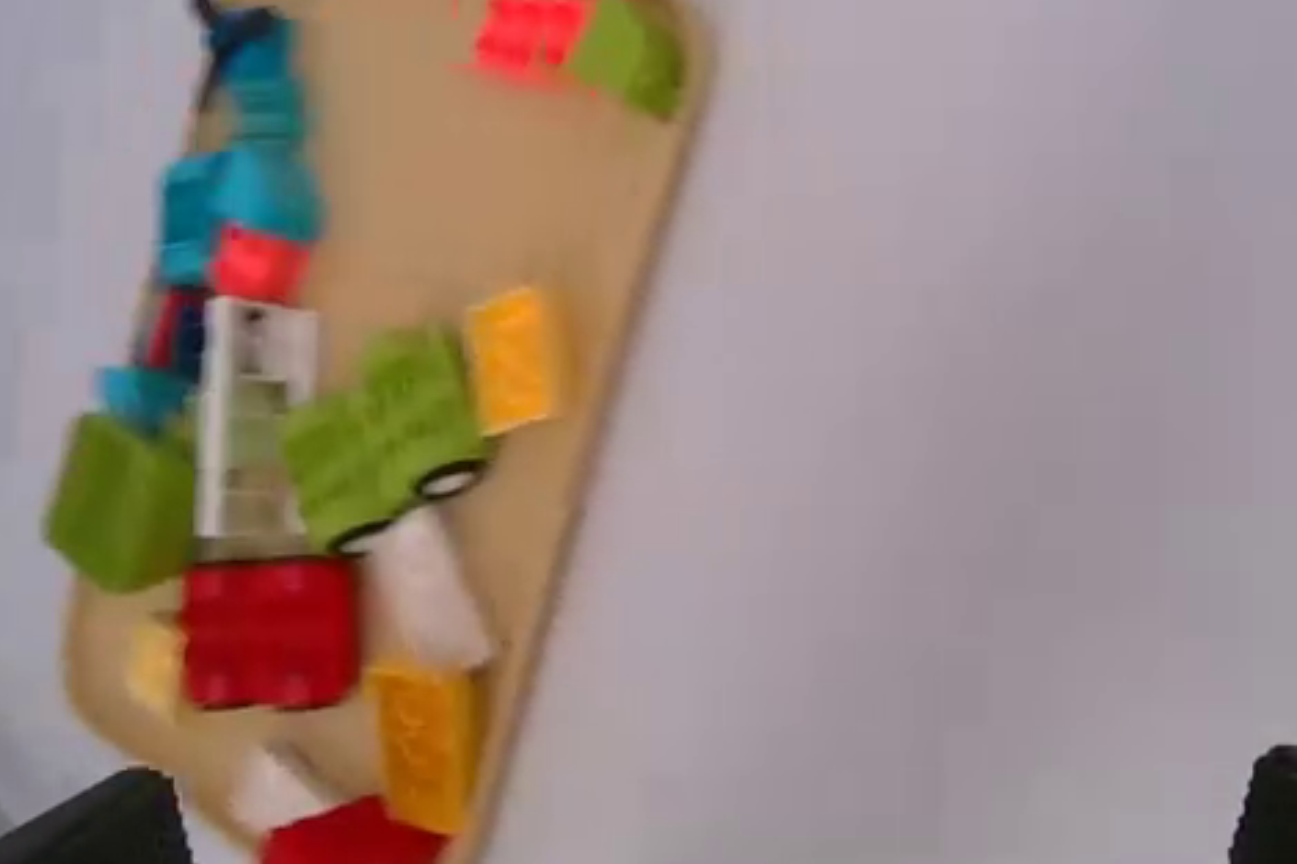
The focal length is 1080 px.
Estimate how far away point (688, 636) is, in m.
0.367
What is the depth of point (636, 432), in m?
0.382
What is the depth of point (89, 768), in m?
0.519
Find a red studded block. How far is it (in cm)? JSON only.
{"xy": [338, 859], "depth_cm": 37.2}
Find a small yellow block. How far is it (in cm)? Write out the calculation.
Location: (423, 705)
Edges: (422, 666), (422, 826)
Apparent size = 826 - 666 = 160 px
Actual size ≈ 6.0 cm
Depth = focal length · actual size / apparent size = 1080 · 6.0 / 160 = 40.5 cm
